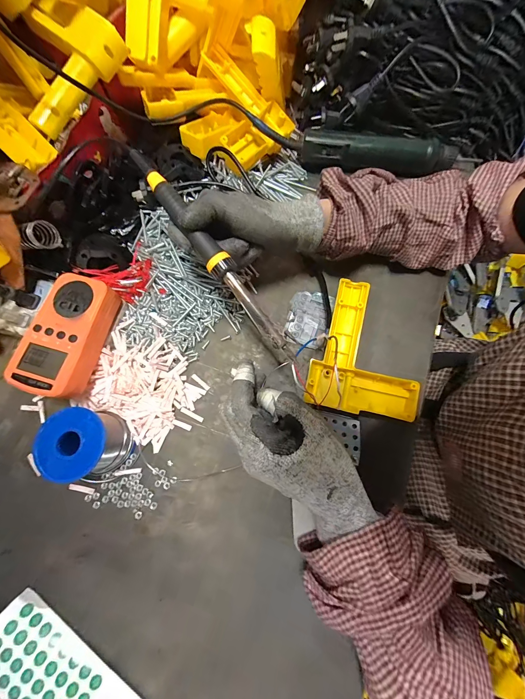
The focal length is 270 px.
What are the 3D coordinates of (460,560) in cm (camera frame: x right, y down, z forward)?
(27.2, 29.0, 37.2)

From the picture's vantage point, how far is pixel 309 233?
0.276m

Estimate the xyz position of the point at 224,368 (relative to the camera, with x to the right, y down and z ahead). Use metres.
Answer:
(-0.047, 0.023, 0.331)

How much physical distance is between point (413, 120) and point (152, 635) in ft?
2.307

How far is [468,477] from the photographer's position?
0.259m

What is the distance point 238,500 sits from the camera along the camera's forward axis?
0.292 meters

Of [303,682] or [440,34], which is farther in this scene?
[440,34]

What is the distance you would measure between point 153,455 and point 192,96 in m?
0.476

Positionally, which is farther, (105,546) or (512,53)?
(512,53)

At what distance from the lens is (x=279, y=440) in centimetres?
20.3

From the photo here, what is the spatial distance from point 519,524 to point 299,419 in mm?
190

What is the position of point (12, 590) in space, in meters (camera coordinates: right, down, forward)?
(-0.248, 0.239, 0.268)

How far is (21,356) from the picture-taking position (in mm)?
271

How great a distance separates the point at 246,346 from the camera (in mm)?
337

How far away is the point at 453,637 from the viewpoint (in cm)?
21.0

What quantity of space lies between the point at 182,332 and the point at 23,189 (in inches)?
9.23

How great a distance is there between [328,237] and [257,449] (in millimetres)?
228

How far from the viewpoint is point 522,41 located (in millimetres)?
344

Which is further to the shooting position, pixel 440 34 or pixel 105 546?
pixel 440 34

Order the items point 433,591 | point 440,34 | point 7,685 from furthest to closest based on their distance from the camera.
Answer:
point 440,34 > point 7,685 > point 433,591

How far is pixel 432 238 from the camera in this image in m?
0.307

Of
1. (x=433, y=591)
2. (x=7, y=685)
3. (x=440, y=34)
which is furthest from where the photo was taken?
(x=440, y=34)

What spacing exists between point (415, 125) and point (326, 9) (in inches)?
7.29
